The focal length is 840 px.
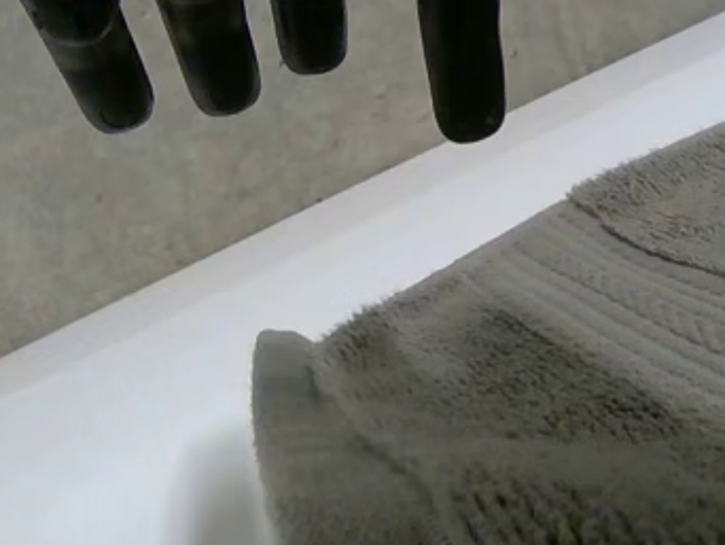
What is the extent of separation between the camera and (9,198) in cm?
58.5

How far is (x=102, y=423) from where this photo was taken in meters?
0.330

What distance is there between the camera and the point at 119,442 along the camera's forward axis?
0.297 meters

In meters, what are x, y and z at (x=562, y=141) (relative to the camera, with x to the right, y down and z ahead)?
(0.112, -0.073, 0.462)

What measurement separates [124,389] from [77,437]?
1.55 inches

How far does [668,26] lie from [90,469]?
559 mm

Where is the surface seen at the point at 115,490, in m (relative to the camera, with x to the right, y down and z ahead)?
(-0.074, 0.066, 0.257)

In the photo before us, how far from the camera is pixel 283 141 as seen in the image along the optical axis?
0.612m

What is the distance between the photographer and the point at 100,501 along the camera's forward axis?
0.255 m

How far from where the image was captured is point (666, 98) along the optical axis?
451mm

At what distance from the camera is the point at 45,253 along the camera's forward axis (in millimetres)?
596

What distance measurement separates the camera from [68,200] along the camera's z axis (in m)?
0.592

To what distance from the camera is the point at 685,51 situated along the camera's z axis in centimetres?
55.9

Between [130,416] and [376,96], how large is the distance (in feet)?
1.190

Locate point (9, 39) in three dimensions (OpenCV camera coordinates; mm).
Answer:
(-221, -146, 569)
